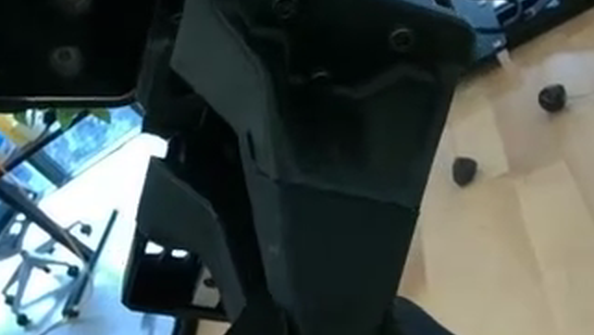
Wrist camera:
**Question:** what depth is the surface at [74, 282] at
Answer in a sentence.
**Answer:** It's 128.5 inches away.

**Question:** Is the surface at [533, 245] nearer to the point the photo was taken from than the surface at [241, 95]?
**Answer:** No.

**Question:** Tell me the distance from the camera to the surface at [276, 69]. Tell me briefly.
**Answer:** 4.8 inches.

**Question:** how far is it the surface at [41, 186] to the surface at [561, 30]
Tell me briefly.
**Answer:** Roughly 159.9 inches.

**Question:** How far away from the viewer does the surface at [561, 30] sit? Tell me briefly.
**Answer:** Maybe 26.5 inches.

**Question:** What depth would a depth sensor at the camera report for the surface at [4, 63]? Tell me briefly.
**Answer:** Roughly 6.0 inches.

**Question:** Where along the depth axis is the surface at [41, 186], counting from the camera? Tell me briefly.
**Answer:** Around 163.3 inches.

